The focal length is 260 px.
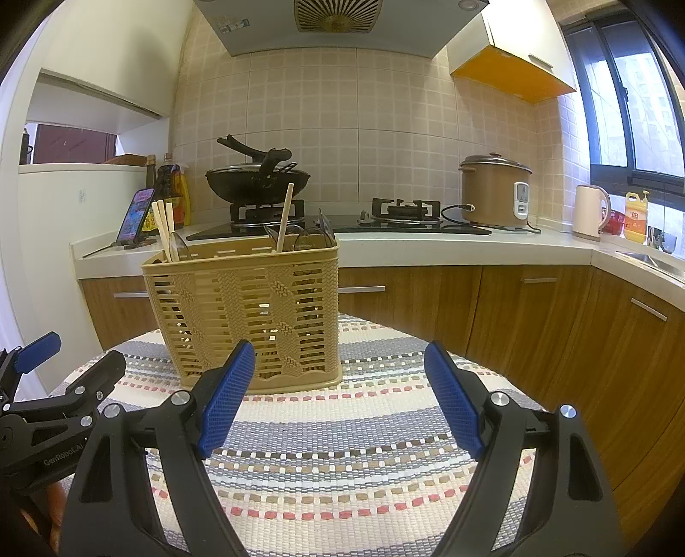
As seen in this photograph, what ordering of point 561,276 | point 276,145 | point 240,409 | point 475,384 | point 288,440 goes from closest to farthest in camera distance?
point 475,384 < point 288,440 < point 240,409 < point 561,276 < point 276,145

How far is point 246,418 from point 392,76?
3.949 ft

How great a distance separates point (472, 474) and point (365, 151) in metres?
1.03

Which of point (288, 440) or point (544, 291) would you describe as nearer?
point (288, 440)

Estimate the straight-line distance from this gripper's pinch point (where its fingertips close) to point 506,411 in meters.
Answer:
0.08

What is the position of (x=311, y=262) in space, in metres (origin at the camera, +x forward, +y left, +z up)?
(0.213, 0.025, 0.014)

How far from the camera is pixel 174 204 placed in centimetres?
76.6

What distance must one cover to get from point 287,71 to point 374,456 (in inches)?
47.17

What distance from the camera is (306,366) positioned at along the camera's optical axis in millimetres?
253

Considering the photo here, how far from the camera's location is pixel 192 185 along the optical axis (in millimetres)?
922

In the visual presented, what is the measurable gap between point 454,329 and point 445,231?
8.83 inches

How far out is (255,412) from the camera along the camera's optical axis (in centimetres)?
22.6

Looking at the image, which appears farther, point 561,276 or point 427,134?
point 427,134

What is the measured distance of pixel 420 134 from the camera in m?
0.94

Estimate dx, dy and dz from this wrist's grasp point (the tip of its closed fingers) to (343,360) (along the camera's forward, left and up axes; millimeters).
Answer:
(177, -1, -61)

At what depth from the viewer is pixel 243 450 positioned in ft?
0.60

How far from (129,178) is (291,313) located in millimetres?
858

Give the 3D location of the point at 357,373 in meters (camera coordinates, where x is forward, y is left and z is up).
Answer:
(0.285, -0.018, -0.107)

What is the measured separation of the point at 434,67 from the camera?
2.733ft

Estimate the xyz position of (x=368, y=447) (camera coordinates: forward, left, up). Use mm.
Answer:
(191, -23, -144)

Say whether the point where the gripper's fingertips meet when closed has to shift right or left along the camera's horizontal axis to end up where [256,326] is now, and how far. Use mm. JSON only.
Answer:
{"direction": "left", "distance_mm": 77}

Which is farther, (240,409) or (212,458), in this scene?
(240,409)

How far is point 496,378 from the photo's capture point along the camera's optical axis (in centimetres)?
25.9

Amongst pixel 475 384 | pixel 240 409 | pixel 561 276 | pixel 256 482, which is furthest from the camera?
pixel 561 276

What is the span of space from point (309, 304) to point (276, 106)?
97.3 centimetres

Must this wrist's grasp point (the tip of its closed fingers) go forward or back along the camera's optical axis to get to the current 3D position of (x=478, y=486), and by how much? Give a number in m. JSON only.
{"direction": "back", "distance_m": 0.090}

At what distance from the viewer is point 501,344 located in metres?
0.59
